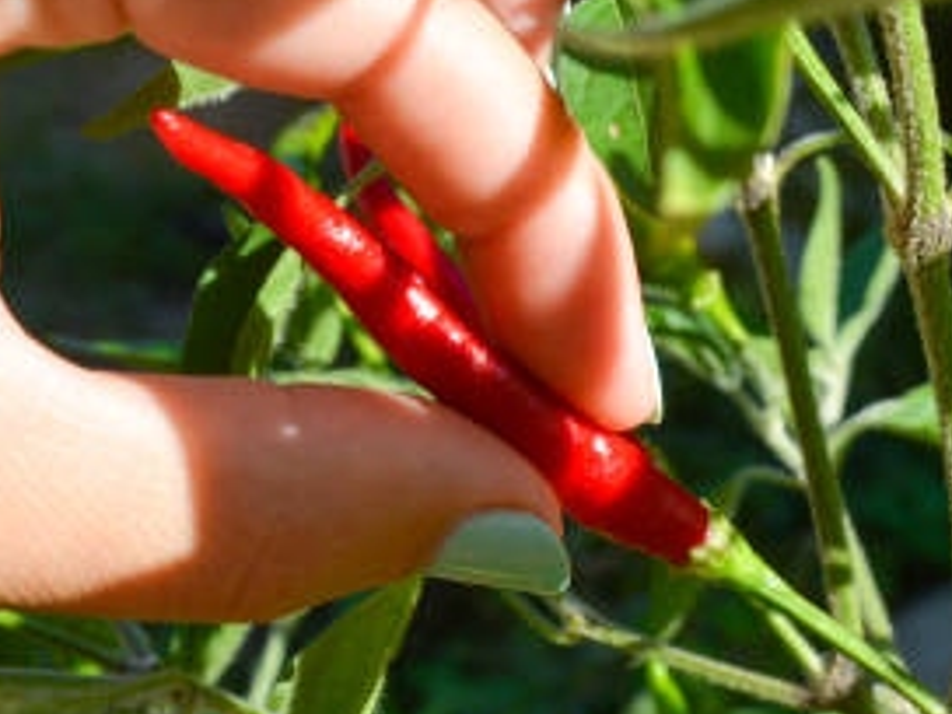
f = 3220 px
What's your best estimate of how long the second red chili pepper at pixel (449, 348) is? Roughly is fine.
around 7 centimeters
